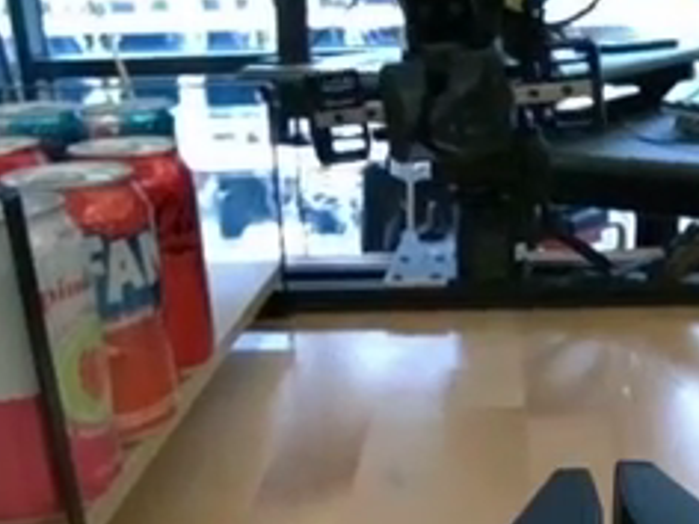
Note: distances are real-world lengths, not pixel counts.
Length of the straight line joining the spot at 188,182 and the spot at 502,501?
8.9 in
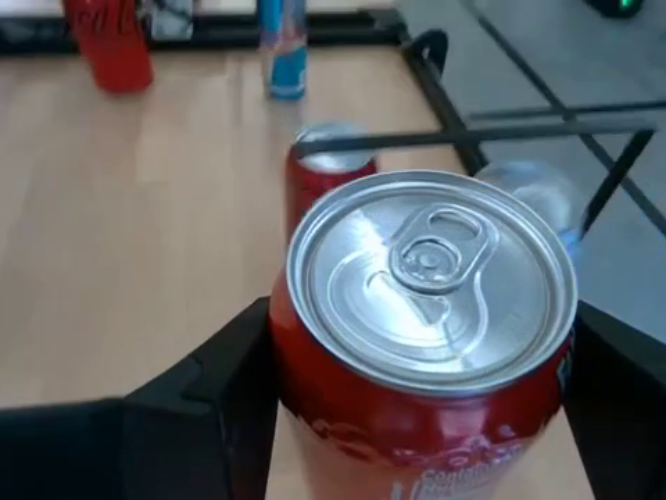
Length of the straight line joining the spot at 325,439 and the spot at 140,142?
18.6 in
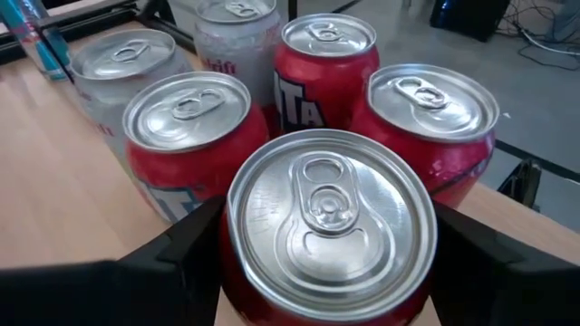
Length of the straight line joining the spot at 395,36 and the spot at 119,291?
97.2 in
